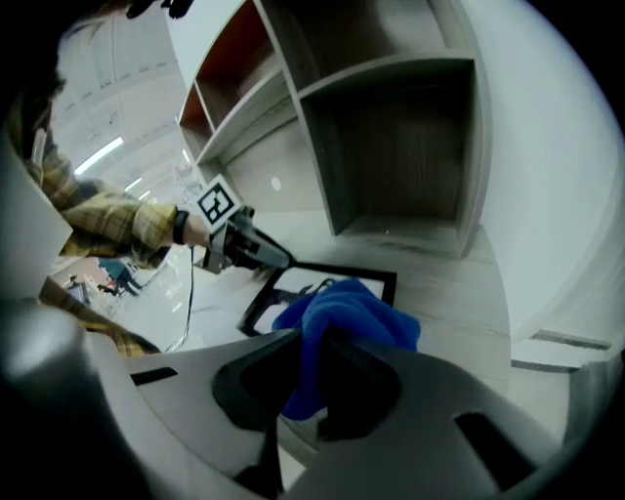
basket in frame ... no
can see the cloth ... yes
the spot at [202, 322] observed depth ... 238 mm
